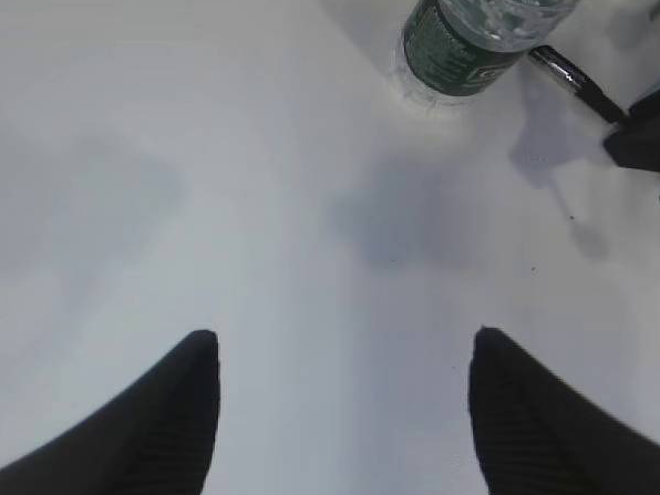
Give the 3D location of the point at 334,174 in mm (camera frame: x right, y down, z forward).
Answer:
(3, -42, 311)

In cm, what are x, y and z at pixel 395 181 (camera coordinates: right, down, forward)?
(3.8, -3.9, 31.6)

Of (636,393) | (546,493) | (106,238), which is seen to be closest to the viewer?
(546,493)

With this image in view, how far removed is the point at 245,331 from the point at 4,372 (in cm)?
11.9

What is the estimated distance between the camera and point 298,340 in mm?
300

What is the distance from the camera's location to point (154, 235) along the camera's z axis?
295mm

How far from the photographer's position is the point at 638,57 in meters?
0.345

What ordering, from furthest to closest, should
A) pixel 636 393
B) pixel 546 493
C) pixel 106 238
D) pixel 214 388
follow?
pixel 636 393, pixel 106 238, pixel 214 388, pixel 546 493

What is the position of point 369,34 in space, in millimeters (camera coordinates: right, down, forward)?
(24, -127, 322)

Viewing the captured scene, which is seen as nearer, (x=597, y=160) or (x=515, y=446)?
(x=515, y=446)

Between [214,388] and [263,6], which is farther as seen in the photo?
[263,6]

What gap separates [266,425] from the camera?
0.293m

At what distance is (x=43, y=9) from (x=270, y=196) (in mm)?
160

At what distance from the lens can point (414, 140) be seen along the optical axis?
32.0 centimetres

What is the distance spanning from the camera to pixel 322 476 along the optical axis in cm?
29.5

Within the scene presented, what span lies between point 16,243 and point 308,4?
0.208 m

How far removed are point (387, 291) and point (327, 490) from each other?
4.28 inches

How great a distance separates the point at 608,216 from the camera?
1.089 feet

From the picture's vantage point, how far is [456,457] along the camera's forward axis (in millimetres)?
305

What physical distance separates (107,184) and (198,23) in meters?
0.105

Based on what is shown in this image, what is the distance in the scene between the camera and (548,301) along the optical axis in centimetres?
32.1

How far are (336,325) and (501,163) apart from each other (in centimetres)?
13.8
